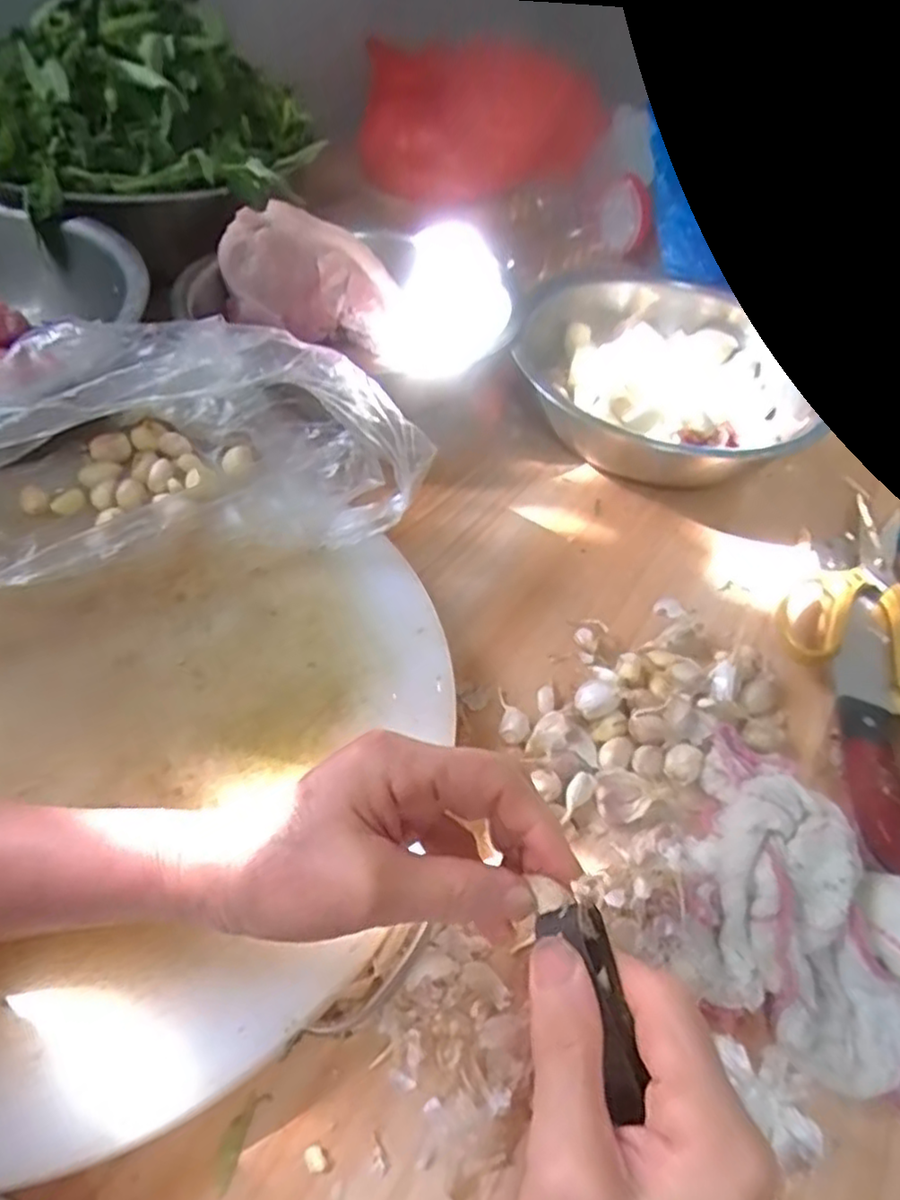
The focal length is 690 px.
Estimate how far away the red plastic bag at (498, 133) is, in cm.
88.5
